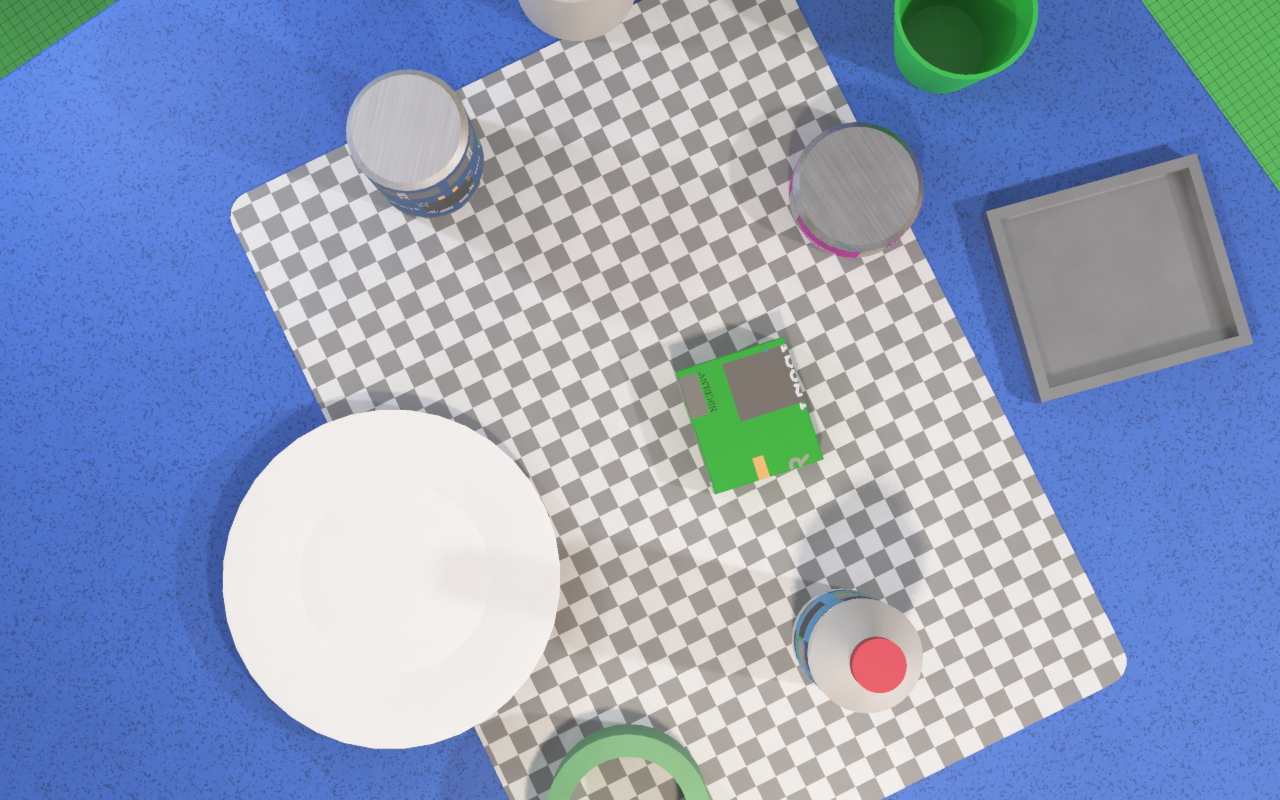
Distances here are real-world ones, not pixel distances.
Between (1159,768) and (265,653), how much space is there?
0.587m

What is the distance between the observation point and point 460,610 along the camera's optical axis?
1099 millimetres

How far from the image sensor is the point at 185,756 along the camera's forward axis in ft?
3.607

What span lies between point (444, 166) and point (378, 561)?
0.880 ft

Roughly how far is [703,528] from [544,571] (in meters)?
0.109

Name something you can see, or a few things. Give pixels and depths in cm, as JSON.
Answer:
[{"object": "can", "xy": [415, 143], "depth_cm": 101.0}]

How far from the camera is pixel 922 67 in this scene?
1043mm

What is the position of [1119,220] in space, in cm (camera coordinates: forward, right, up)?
(111.6, 31.8, 11.9)

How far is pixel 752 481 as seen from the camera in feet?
3.539

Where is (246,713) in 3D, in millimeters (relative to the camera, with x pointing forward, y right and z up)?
(1101, -258, -205)

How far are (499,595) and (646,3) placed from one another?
40.6 centimetres

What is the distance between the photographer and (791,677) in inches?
43.31

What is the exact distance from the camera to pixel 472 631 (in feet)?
3.603

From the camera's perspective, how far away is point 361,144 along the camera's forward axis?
1.010 meters

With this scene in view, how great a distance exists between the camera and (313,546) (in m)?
1.102
